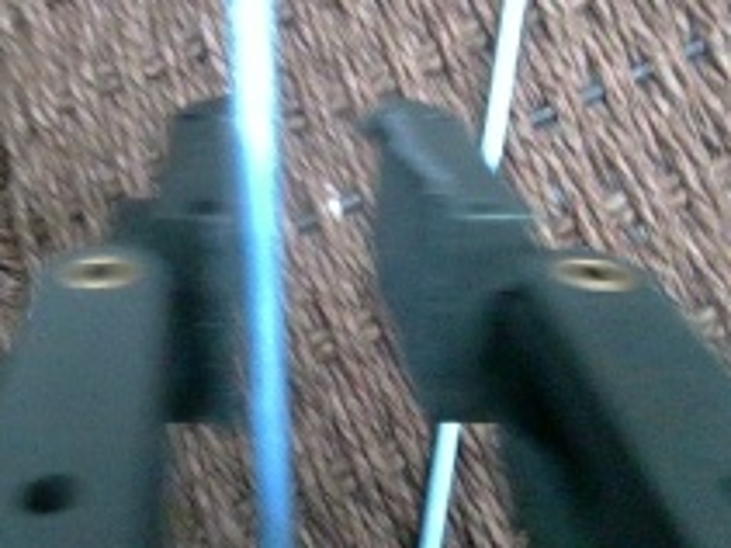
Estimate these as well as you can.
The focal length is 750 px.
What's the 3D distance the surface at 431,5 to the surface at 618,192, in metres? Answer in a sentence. The distance from the surface at 431,5 to the surface at 618,192 is 0.059m.
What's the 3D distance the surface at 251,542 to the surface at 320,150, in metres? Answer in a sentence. The distance from the surface at 251,542 to the surface at 320,150 is 0.087m.
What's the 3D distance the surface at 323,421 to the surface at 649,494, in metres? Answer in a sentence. The distance from the surface at 323,421 to the surface at 649,494 is 0.112m.
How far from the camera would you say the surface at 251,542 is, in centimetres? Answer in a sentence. The surface at 251,542 lies at roughly 16.3cm from the camera.
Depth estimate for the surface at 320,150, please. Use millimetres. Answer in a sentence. The range from the camera to the surface at 320,150 is 169mm.
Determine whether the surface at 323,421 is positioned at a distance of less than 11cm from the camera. no
